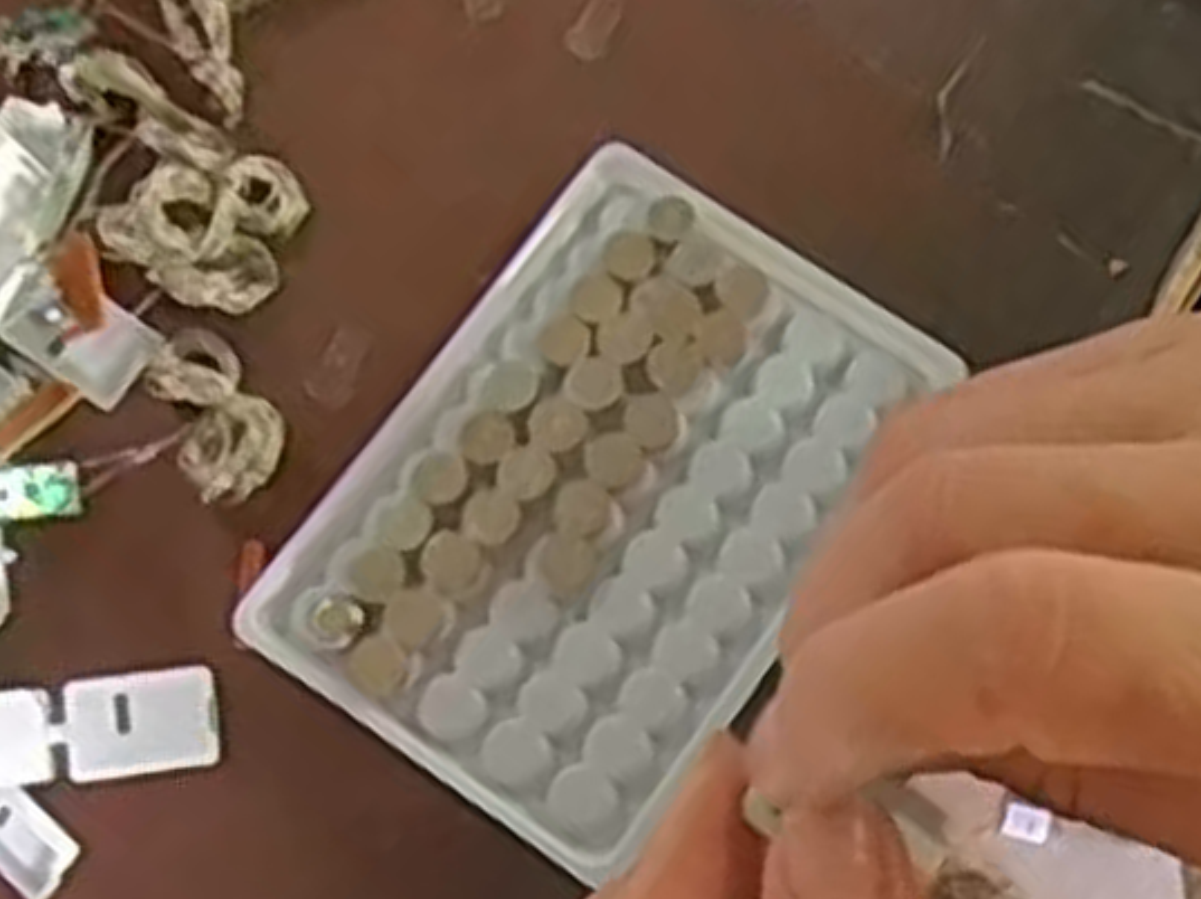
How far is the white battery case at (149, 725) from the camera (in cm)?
33.0
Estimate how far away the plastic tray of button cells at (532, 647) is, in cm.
34.8
